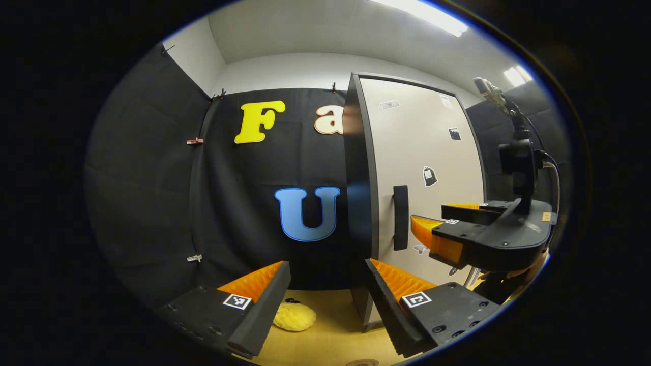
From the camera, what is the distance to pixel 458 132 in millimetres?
318

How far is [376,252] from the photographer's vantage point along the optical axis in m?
0.311

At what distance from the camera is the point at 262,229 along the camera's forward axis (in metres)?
0.739

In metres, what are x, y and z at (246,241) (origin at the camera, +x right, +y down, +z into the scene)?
(-0.401, 0.325, 0.722)

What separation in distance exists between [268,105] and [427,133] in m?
0.864

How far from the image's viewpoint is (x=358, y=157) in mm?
412

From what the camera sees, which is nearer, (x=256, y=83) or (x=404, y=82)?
(x=404, y=82)

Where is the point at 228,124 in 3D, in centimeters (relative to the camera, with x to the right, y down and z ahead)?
(-56.6, -40.7, 77.0)

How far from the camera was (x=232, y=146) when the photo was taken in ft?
2.488

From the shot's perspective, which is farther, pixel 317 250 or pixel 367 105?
pixel 317 250

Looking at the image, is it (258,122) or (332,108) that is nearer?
(258,122)

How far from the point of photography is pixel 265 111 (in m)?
0.821

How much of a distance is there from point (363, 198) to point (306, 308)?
550mm

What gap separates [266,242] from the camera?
732mm

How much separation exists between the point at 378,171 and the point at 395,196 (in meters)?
0.071

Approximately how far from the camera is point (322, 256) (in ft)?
2.445

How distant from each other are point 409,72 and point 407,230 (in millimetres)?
1955
